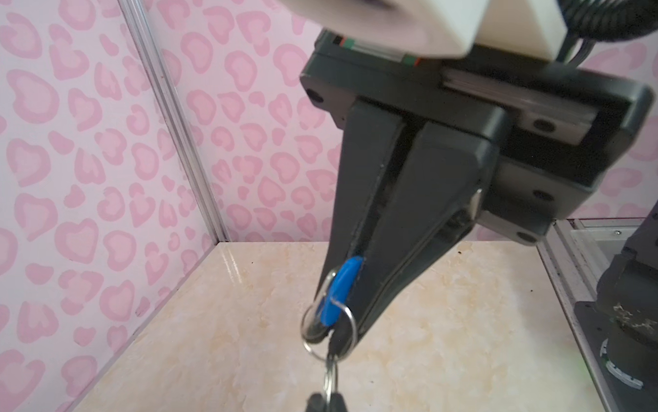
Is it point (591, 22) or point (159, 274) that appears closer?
point (591, 22)

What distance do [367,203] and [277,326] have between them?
19.50 inches

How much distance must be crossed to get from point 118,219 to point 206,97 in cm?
30.1

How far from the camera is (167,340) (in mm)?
571

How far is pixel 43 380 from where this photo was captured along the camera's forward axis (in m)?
0.480

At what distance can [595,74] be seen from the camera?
89mm

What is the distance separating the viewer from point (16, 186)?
0.473m

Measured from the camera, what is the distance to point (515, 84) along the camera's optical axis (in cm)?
9.7

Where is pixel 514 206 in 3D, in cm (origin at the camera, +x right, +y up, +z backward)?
(7.0, 0.0, -12.6)

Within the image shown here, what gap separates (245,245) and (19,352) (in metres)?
0.433

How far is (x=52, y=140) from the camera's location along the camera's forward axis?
52.3 centimetres

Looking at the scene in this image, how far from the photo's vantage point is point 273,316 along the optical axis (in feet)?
1.884

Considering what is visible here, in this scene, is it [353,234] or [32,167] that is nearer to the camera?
[353,234]

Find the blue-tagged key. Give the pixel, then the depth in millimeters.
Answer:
(341, 286), 103 millimeters

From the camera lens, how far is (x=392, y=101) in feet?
0.341

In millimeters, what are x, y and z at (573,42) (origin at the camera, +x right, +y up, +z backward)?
(73, 45, -102)

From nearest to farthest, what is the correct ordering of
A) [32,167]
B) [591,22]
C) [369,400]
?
[591,22] < [369,400] < [32,167]

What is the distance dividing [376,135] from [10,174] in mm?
597
